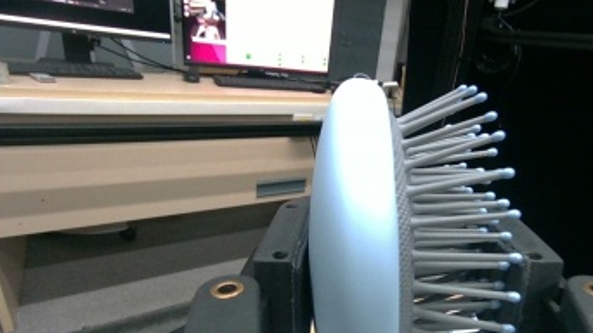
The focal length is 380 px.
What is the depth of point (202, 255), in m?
1.674
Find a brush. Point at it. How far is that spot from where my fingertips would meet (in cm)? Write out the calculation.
Where the fingertips would meet: at (383, 229), depth ≈ 11.4 cm
Brush: at (408, 262), depth ≈ 7.7 cm
Forward = object depth - fingertip depth = 7.7 - 11.4 = -3.7 cm
Right of the fingertips ≈ 0.2 cm
Down from the fingertips ≈ 0.4 cm
Distance = sqrt(forward^2 + right^2 + down^2) = sqrt((-3.7)^2 + 0.2^2 + 0.4^2) = 3.7 cm
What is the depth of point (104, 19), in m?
1.301
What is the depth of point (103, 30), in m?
1.311
